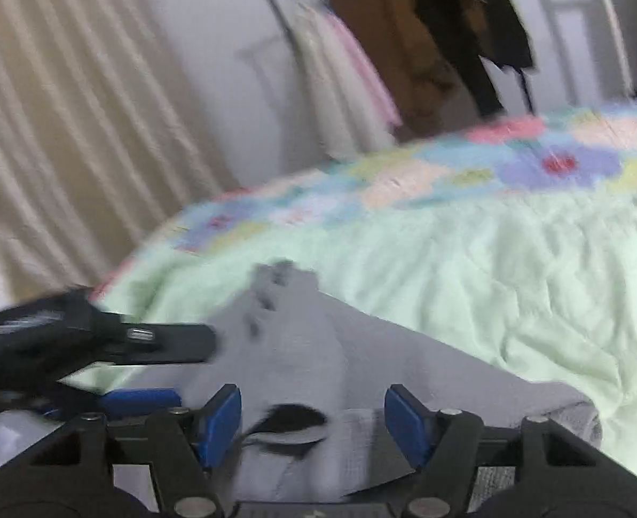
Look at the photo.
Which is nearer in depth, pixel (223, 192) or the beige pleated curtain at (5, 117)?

The beige pleated curtain at (5, 117).

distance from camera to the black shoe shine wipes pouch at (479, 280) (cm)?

This photo doesn't show any black shoe shine wipes pouch.

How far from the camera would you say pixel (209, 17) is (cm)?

126.8 cm or so.

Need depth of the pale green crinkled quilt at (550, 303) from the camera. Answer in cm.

I'd say 24.0 cm.

